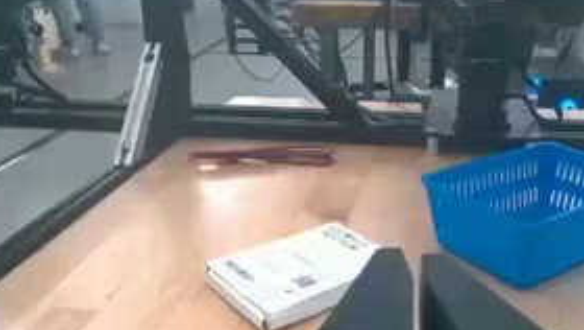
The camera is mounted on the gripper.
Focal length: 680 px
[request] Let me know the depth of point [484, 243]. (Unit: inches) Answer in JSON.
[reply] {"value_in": 18.6}
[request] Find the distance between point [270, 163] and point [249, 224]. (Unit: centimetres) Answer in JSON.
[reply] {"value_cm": 15.3}
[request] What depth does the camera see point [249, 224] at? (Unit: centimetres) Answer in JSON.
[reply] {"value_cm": 58.0}
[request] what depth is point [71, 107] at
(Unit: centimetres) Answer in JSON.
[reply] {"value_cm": 86.8}
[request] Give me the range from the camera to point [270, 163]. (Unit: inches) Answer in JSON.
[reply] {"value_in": 28.5}
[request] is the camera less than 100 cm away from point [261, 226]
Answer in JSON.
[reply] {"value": true}
